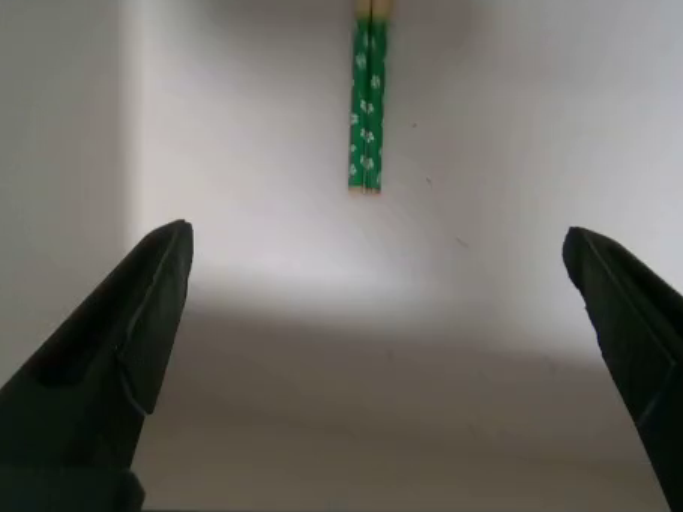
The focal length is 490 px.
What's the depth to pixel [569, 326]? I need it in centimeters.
approximately 24.6 centimeters

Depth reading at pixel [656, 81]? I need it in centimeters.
approximately 20.9 centimeters

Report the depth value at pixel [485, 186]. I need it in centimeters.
approximately 22.9 centimeters

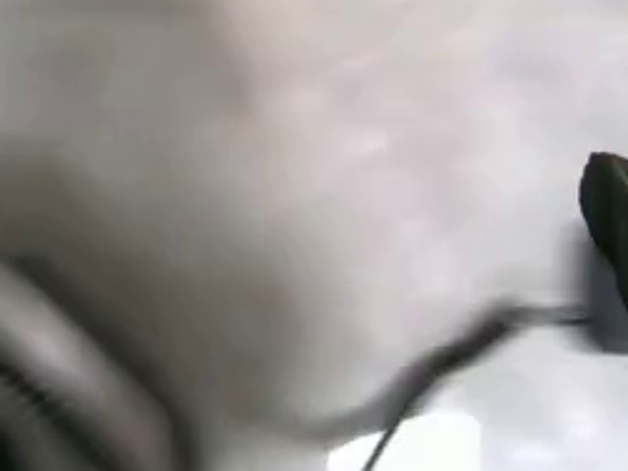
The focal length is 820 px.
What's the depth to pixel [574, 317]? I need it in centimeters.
approximately 73.5 centimeters

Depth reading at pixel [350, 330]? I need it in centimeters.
approximately 72.6 centimeters

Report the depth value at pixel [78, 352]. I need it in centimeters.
approximately 48.6 centimeters

